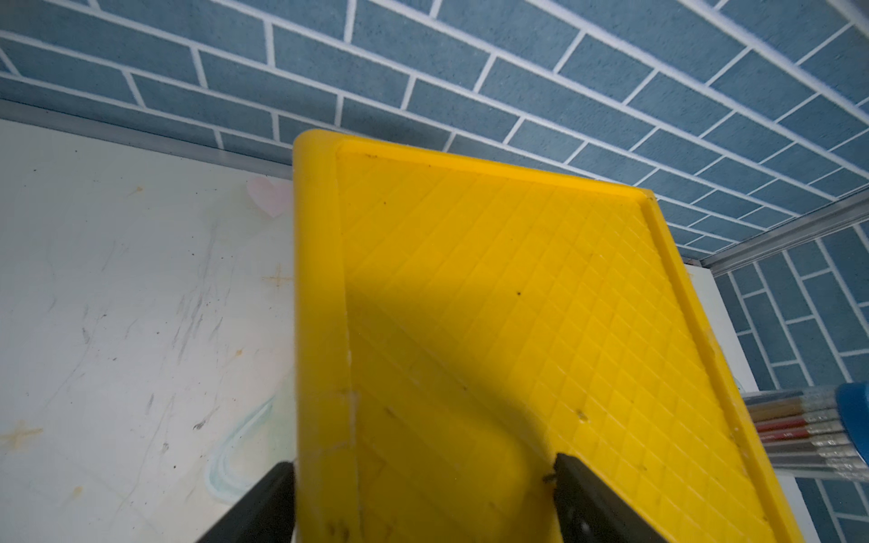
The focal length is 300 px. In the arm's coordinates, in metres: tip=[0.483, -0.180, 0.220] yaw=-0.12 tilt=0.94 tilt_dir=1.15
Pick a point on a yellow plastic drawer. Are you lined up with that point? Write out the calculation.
Yellow plastic drawer: pixel (505, 336)
Where the gripper would land, going straight down: (424, 462)
Gap right in the picture ≈ 0.025 m
Gap up in the picture ≈ 0.037 m
Picture right, in the arm's axes = (cos(yaw), sin(yaw)) = (cos(-0.12), sin(-0.12)) = (0.993, -0.120)
Picture up, in the arm's axes = (-sin(yaw), cos(yaw)) = (0.120, 0.993)
Move = gap right * picture right + gap up * picture up = 0.025 * (0.993, -0.120) + 0.037 * (0.120, 0.993) = (0.029, 0.034) m
Goal = tip + move = (0.483, -0.180) + (0.029, 0.034) = (0.512, -0.146) m
Distance to move = sqrt(0.029^2 + 0.034^2) = 0.045 m
Lined up (within 0.02 m)? 0.045 >= 0.02, so no
